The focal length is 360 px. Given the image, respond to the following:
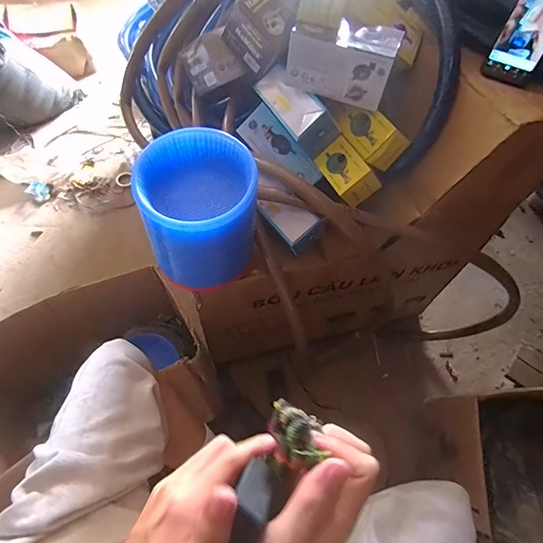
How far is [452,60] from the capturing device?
620 millimetres

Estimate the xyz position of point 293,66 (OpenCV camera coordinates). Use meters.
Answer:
(0.037, -0.347, 0.611)

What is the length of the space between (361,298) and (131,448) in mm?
632

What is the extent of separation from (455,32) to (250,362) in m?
0.92

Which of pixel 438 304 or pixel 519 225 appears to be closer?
pixel 438 304

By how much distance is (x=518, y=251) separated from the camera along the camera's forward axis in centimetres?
140.1

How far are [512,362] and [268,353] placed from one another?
0.74m

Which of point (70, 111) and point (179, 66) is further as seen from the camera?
point (70, 111)

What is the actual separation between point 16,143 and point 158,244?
1458mm

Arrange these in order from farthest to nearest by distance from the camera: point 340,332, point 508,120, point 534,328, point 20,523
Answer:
point 534,328 → point 340,332 → point 508,120 → point 20,523

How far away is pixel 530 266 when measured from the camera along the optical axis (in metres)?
1.37

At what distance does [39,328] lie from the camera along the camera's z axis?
31.54 inches

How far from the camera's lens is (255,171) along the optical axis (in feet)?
1.70

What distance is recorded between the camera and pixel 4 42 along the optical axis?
1339 millimetres

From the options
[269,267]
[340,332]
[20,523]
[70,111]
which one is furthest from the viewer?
[70,111]

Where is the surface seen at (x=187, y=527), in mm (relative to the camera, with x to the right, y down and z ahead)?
(-52, 160, 225)

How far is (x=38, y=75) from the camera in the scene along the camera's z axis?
153.9 cm

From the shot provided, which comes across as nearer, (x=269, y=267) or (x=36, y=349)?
(x=269, y=267)

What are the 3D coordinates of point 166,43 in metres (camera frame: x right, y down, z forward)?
(-0.243, -0.528, 0.836)

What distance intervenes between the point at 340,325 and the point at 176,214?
676 millimetres

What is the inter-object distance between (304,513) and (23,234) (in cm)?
146.7

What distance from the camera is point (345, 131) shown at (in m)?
0.68

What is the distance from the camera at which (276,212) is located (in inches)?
26.80
